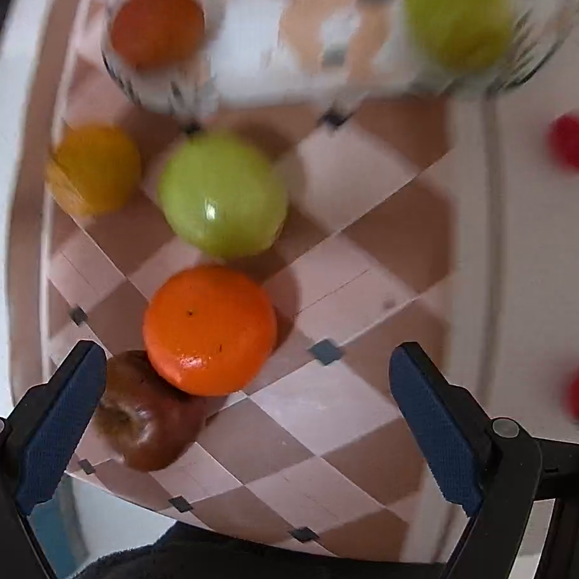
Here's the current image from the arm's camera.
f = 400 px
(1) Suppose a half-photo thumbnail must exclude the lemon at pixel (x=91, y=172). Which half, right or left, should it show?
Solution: Right
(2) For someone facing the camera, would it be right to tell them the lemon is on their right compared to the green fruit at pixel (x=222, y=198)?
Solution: Yes
